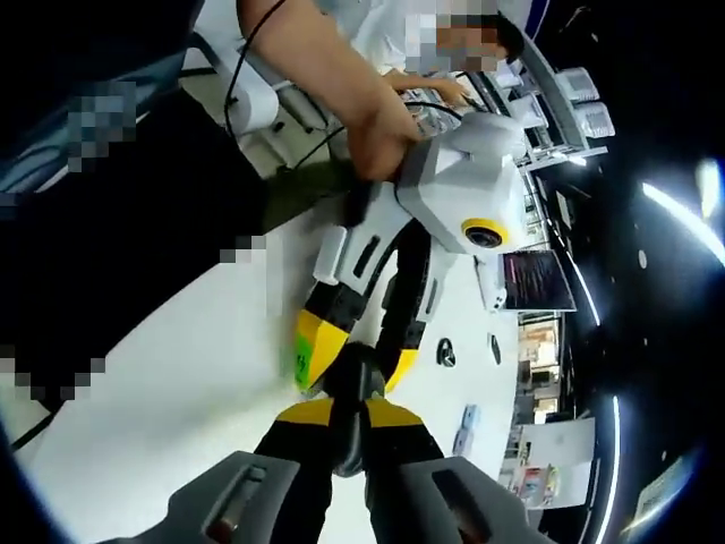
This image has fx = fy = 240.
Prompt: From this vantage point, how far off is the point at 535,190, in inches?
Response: It's 176.7 in away.

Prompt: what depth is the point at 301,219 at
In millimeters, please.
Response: Its depth is about 165 mm.

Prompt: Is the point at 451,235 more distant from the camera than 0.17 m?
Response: No.

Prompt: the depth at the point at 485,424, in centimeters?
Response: Somewhere near 44.8 cm.

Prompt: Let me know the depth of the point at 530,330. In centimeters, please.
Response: Somewhere near 494.8 cm.

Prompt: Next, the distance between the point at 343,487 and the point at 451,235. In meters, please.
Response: Roughly 0.204 m in a straight line.

